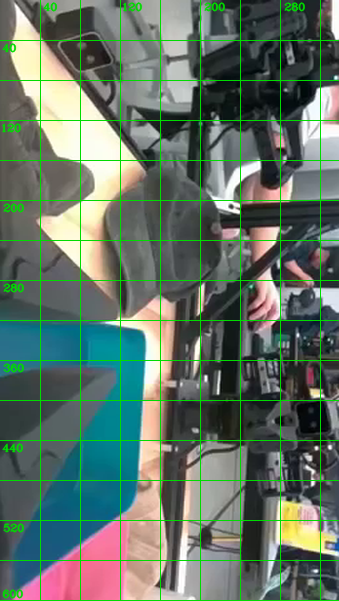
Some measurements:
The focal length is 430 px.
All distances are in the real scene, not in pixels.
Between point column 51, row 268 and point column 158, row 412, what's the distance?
66.1cm

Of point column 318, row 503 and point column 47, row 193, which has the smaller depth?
point column 47, row 193

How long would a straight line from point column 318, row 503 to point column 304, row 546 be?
10.8cm

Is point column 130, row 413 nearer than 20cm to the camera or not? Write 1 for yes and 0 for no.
0

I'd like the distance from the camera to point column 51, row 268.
6.9cm

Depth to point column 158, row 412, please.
70.3cm

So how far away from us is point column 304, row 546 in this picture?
103.3cm

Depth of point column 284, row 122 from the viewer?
80.5cm

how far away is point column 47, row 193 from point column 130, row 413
24.2cm

